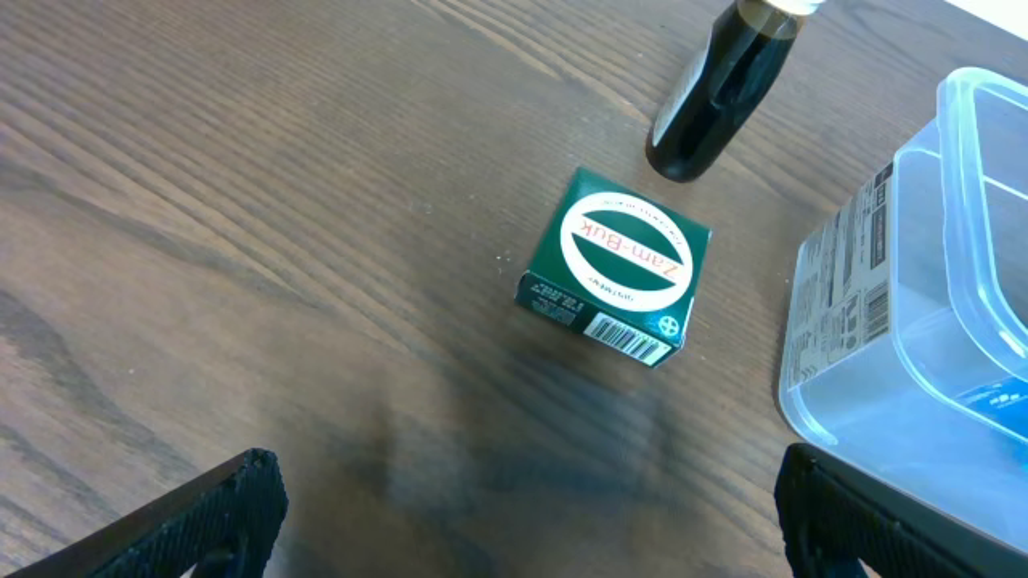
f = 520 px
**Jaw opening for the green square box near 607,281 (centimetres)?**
6.3

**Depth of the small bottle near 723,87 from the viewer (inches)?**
8.7

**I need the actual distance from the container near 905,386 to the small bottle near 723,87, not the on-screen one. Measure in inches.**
5.3

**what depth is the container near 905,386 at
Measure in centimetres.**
16.2

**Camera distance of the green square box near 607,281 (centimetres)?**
19.8

